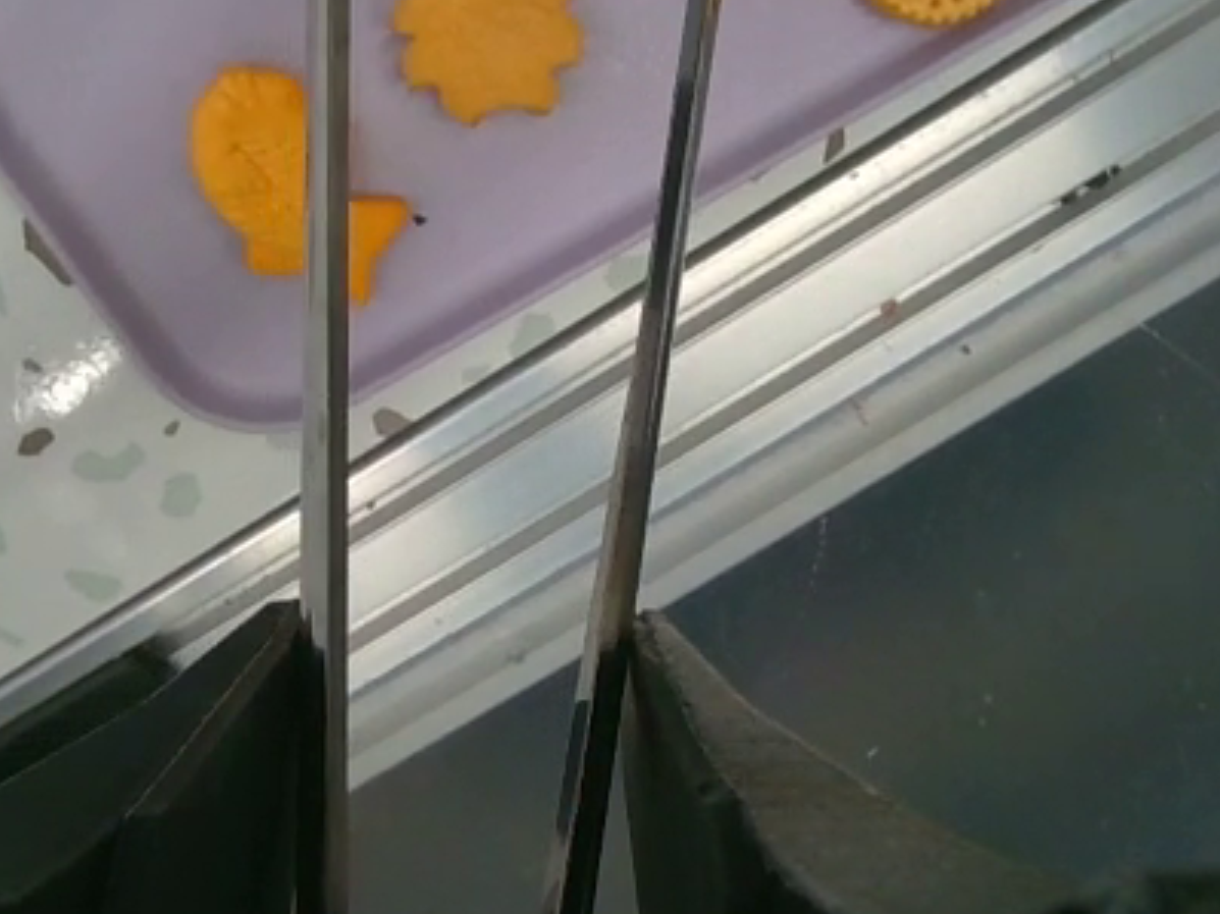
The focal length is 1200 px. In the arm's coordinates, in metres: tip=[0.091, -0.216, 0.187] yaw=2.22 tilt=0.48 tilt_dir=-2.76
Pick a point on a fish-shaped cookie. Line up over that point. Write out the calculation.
Fish-shaped cookie: at (267, 163)
Spot straight below the gripper: (397, 280)
Gap right in the picture ≈ -0.029 m
Gap up in the picture ≈ 0.033 m
Picture right, in the arm's axes = (cos(yaw), sin(yaw)) = (cos(2.22), sin(2.22)) = (-0.605, 0.797)
Picture up, in the arm's axes = (-sin(yaw), cos(yaw)) = (-0.797, -0.605)
Move = gap right * picture right + gap up * picture up = -0.029 * (-0.605, 0.797) + 0.033 * (-0.797, -0.605) = (-0.009, -0.043) m
Goal = tip + move = (0.091, -0.216) + (-0.009, -0.043) = (0.082, -0.259) m
Length of the move = sqrt((-0.009)^2 + (-0.043)^2) = 0.044 m
Lined up already (within 0.02 m)? 0.044 >= 0.02, so no
